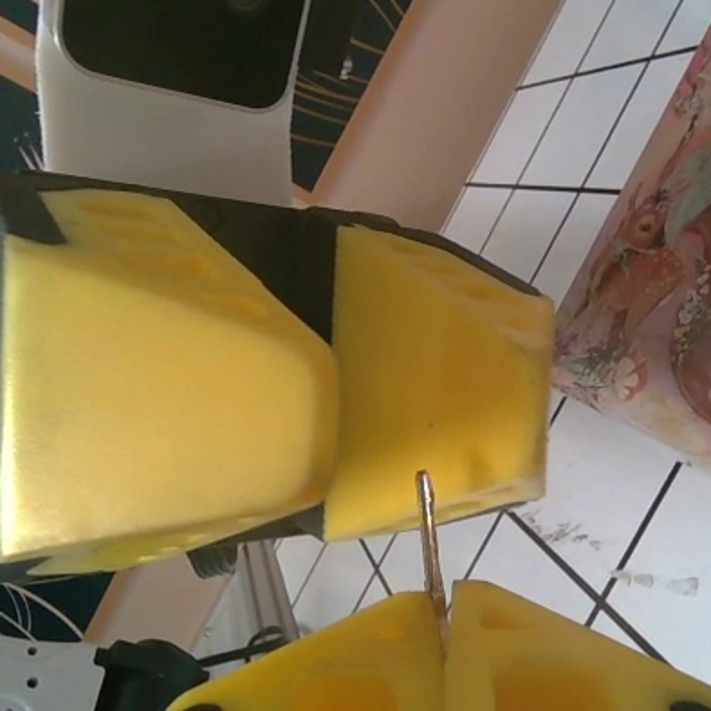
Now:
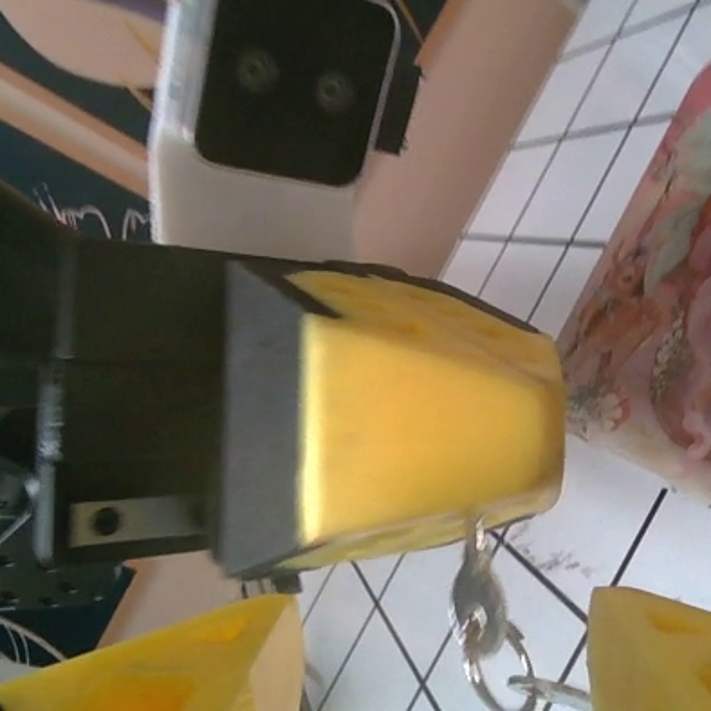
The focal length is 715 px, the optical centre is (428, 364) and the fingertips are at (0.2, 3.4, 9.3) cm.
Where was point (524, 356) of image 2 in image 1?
[508, 319]
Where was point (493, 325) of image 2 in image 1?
[484, 284]
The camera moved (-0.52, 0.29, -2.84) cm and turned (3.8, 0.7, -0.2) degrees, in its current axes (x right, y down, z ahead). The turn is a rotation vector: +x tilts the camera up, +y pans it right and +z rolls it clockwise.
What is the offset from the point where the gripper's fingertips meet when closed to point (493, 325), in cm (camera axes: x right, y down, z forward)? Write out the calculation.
Match in image 1: (484, 284)
Lens distortion: small
Corrected for the turn = (484, 284) rotated by (-3.8, -0.7, 0.2) degrees = (475, 332)
Parallax in x = 475 − 493 = -18 px
Pixels from centre = 475 − 428 = 47 px
Depth = (focal length × move right − pixels from centre × move ahead) / parallax = (715 × (-0.52) − 47 × (-2.84)) / (-18) = (-371.8 − (-133.48)) / (-18) = -238.32 / (-18) = 13.2 cm
Right of the camera = (x − centre x) × depth / focal length = (493 − 428) × 13.2 / 715 = 1.2 cm
Down from the camera = (y − centre y) × depth / focal length = (325 − 364) × 13.2 / 715 = -0.7 cm
From the fingertips = (right, down, depth) − fingertips = (1.2, -0.7, 13.2) − (0.2, 3.4, 9.3) = (1.0, -4.1, 3.9) cm
Between the fingers? no
